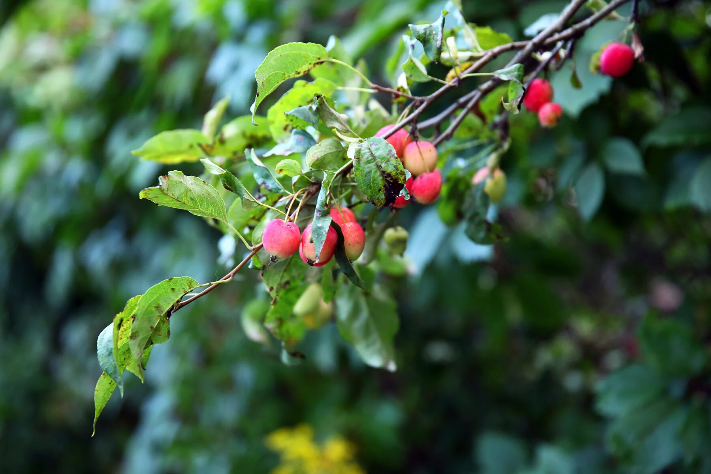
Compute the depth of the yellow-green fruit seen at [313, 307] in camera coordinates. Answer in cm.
43.2
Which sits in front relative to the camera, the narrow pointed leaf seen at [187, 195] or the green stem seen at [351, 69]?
narrow pointed leaf
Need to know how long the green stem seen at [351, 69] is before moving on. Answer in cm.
2.6
